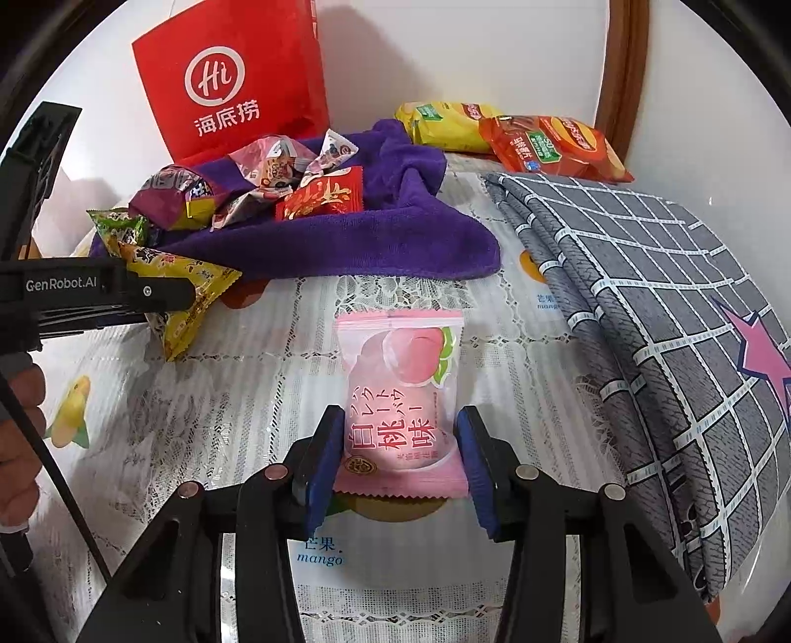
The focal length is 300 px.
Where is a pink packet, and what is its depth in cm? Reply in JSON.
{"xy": [399, 355], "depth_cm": 11.4}
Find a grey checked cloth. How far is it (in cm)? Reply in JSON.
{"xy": [660, 391], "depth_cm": 9.2}
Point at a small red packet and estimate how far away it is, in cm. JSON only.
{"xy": [336, 193], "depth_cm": 18.8}
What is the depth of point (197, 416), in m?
0.123
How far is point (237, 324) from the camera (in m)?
0.159
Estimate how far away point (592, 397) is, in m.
0.125
